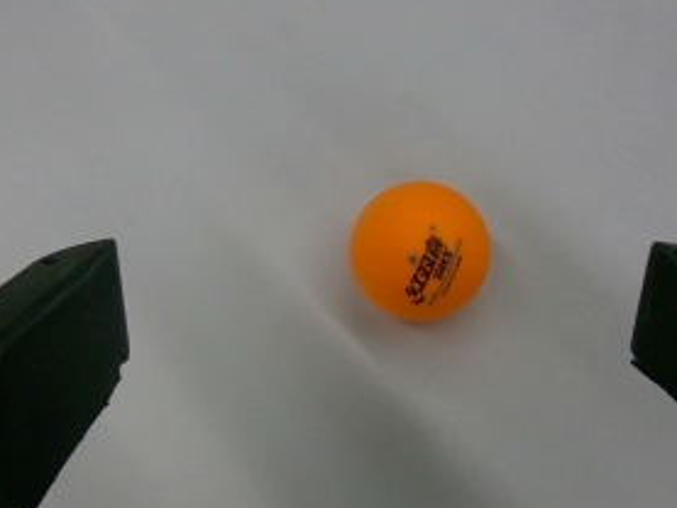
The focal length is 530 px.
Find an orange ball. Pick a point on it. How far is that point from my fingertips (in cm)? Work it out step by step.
Where the fingertips would meet: at (375, 257), depth ≈ 11.2 cm
Orange ball: at (419, 243), depth ≈ 13.5 cm
Ahead = object depth - fingertip depth = 13.5 - 11.2 = 2.3 cm
Right of the fingertips ≈ 1.3 cm
Down from the fingertips ≈ -0.2 cm
Distance = √(ahead² + right² + down²) = √(2.3² + 1.3² + (-0.2)²) = 2.6 cm
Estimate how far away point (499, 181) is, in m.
0.185
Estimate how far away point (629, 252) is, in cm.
17.7
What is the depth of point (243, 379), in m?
0.156
